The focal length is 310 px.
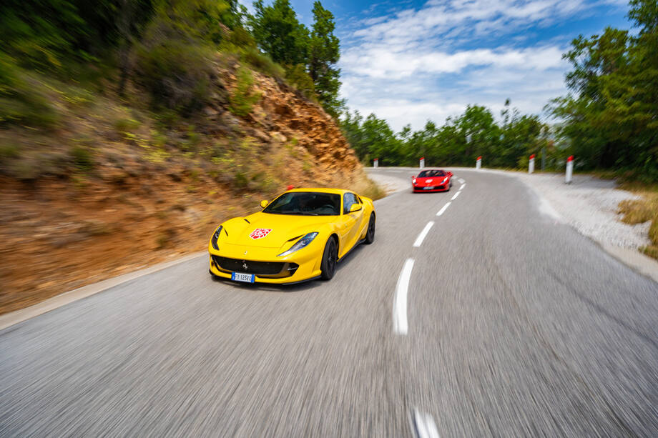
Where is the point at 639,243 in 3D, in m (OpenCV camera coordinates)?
(5.71, 0.45, 5.80)

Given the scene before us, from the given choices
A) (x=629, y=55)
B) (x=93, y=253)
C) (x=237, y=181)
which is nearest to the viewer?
(x=93, y=253)

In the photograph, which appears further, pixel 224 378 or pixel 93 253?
pixel 93 253

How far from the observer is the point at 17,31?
5.92 m

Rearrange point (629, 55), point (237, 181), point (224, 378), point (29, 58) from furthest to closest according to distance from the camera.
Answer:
point (629, 55) → point (237, 181) → point (29, 58) → point (224, 378)

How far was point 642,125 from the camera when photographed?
1266 centimetres

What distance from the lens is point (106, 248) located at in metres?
5.05

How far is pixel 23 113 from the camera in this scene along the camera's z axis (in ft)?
16.7

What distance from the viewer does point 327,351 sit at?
267cm

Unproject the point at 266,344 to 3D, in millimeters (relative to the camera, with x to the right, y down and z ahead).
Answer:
(-551, 1109, 2773)

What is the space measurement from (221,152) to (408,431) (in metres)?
8.97

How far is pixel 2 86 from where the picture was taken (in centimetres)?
497

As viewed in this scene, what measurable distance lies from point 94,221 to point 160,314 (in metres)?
2.79

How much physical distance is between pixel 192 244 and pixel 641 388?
6510mm

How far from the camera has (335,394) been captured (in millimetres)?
2148

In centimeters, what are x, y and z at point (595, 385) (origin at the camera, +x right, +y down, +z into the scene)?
(187, 117, 221)

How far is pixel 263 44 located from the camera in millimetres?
23297

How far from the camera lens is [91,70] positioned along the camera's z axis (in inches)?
305

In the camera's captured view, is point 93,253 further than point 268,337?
Yes

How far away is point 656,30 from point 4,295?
2014 cm

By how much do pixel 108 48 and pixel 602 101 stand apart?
21138 mm

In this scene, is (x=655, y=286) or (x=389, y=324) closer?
(x=389, y=324)

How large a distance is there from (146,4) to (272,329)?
9820mm
